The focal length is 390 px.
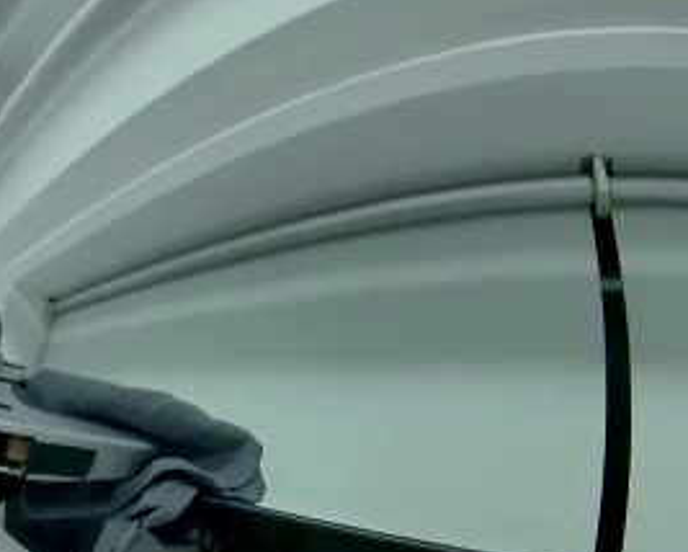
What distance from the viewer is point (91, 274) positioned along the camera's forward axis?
1172 millimetres

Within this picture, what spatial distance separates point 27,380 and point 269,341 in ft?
1.976

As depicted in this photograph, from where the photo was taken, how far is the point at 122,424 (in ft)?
0.601

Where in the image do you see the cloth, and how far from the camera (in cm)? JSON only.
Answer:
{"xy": [202, 442], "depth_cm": 20.6}

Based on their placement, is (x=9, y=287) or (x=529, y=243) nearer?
(x=529, y=243)

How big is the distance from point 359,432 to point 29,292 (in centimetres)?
146.7

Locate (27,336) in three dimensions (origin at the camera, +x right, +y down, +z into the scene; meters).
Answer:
(-1.227, 0.142, 1.241)

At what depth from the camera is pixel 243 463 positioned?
21.6cm

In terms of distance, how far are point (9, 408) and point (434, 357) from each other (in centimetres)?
56.1

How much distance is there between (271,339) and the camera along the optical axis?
2.520 feet

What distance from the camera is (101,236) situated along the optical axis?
0.986 meters

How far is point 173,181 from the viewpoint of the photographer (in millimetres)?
835

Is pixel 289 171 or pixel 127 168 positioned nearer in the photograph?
pixel 289 171

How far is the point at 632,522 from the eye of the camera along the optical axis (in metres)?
0.373

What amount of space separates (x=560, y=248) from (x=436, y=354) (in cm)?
25.9

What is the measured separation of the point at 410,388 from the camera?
59.4cm

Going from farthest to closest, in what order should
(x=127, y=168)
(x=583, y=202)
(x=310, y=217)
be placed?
(x=127, y=168)
(x=310, y=217)
(x=583, y=202)

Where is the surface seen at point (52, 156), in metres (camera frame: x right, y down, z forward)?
(-0.949, -0.487, 1.185)
